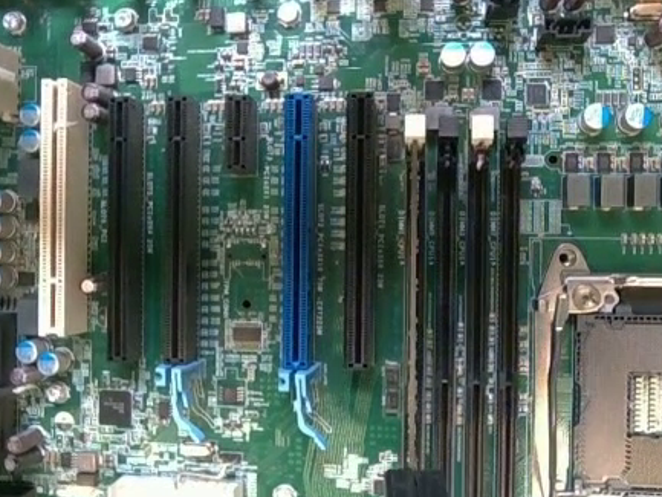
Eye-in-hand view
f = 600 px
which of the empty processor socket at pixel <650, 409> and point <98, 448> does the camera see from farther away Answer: It's point <98, 448>.
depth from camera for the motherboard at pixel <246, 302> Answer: 20.9 centimeters or so.
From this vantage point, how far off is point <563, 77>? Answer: 19.5 centimeters from the camera.
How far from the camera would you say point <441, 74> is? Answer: Point <441, 74> sits about 20.1 centimeters away.
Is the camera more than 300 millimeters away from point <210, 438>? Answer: No.
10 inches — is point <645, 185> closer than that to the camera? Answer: Yes.
